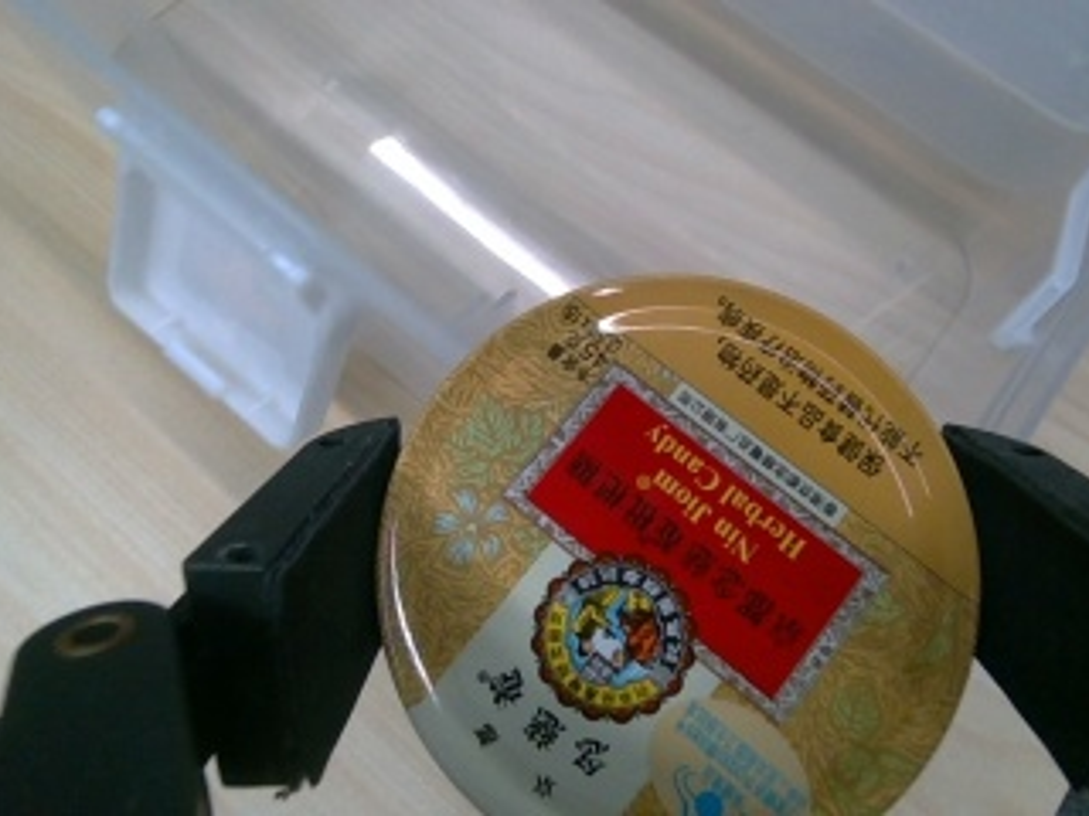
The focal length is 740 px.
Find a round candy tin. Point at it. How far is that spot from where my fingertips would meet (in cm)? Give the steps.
Where the fingertips would meet: at (649, 450), depth ≈ 11.2 cm
Round candy tin: at (678, 586), depth ≈ 7.8 cm
Forward = object depth - fingertip depth = 7.8 - 11.2 = -3.4 cm
Right of the fingertips ≈ 0.0 cm
Down from the fingertips ≈ 1.2 cm
Distance = √(forward² + right² + down²) = √((-3.4)² + 0.0² + 1.2²) = 3.6 cm
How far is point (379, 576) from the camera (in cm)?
8.1
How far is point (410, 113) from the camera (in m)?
0.28
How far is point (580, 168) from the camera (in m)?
0.28
